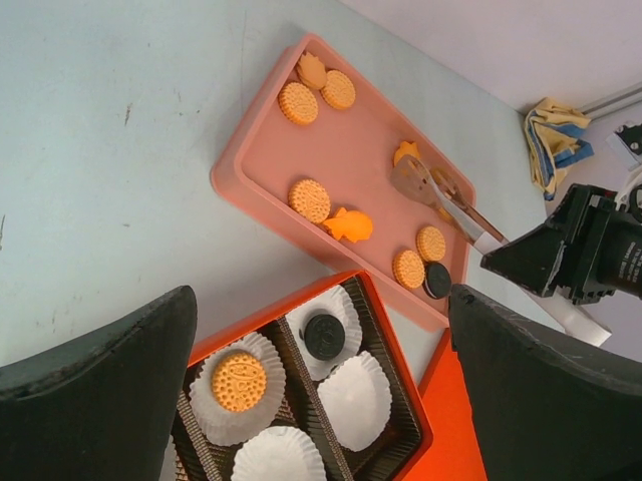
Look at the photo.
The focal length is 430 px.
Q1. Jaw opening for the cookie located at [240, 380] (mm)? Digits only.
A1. 46

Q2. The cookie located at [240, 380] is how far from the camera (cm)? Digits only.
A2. 36.7

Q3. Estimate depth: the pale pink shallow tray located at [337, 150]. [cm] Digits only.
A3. 50.5

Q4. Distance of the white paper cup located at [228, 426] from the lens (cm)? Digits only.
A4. 35.9

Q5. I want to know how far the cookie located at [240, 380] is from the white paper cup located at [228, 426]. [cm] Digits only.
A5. 3.8

